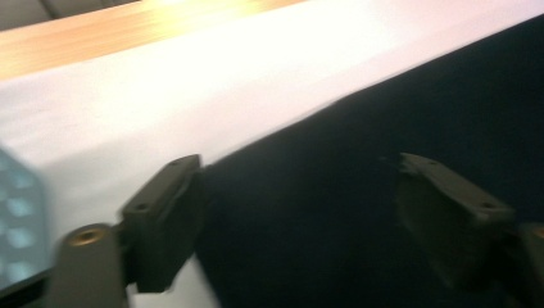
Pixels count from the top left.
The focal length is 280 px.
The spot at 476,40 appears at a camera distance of 225 mm.
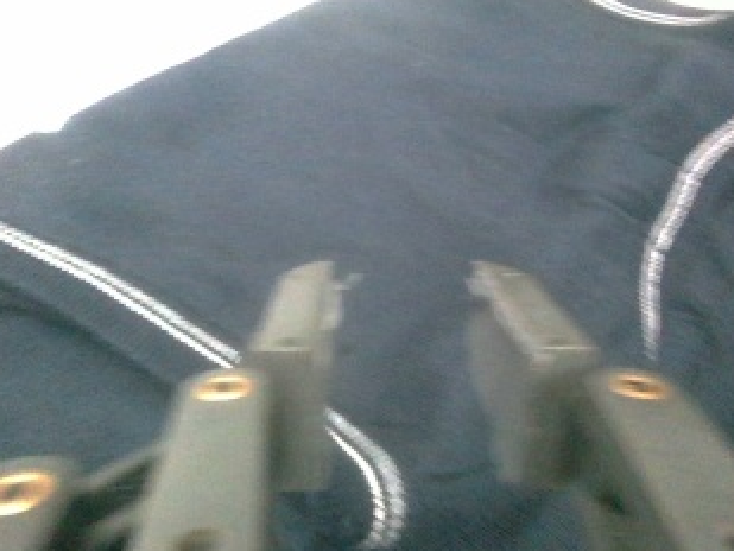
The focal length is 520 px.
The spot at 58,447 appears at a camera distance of 147 mm.
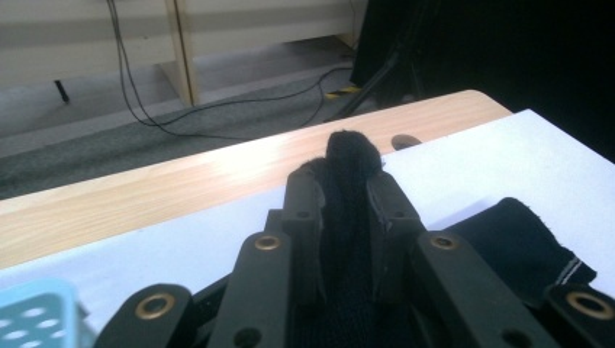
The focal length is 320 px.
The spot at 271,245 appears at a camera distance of 71 mm.
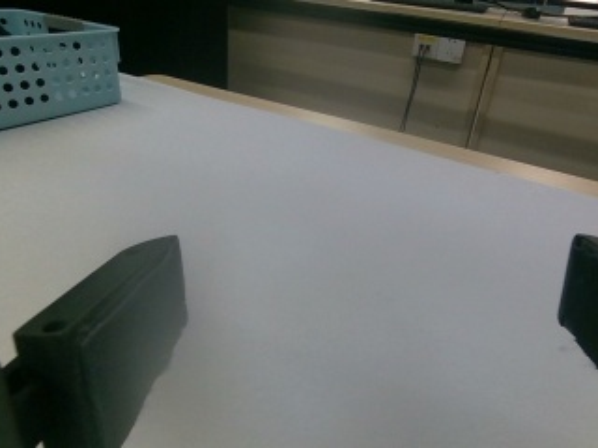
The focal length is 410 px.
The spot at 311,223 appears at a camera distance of 297 mm.
